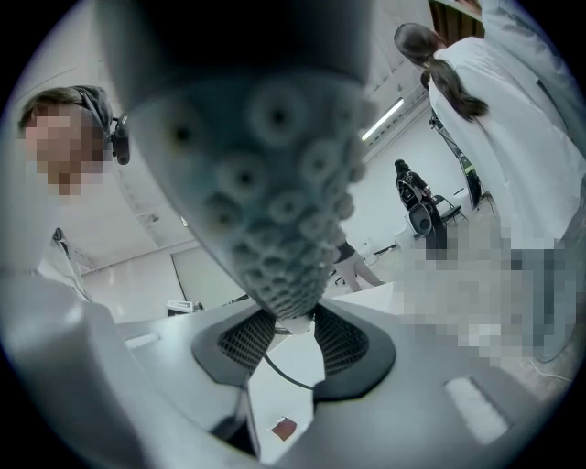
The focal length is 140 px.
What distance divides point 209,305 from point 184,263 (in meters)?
1.170

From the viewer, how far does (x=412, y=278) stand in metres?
1.599

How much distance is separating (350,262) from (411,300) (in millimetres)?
918

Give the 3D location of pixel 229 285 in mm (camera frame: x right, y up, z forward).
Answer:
(-1740, -1420, 3136)

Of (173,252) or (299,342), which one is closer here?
(299,342)

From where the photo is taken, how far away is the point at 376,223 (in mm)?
3677

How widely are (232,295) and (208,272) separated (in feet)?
2.701

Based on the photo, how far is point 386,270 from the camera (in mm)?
2483

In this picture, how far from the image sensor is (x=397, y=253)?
291.4cm

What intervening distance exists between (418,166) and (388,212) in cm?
144.5

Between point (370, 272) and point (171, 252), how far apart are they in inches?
161.70

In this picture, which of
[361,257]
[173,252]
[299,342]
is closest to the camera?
[299,342]

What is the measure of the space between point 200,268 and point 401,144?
589.6 cm

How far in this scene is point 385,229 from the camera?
138.52 inches

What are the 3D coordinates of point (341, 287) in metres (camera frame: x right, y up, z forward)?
(1.053, -1.388, 3.078)

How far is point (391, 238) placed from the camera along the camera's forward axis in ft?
11.347

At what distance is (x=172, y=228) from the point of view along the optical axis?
233.5cm

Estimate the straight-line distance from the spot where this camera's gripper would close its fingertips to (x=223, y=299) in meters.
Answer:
3.739

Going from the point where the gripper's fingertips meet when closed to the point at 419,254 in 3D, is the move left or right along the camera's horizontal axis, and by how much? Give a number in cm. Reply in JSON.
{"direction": "right", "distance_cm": 231.2}

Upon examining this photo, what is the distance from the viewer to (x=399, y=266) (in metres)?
2.280

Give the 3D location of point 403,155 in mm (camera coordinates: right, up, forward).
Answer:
(2639, 1860, 2707)

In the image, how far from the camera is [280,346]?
847mm

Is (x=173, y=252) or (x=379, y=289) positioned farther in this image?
(x=173, y=252)

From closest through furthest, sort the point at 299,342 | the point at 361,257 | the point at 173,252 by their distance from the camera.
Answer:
the point at 299,342 → the point at 361,257 → the point at 173,252

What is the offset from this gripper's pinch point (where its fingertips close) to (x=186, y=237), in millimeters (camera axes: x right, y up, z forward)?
(-2705, -150, 2697)
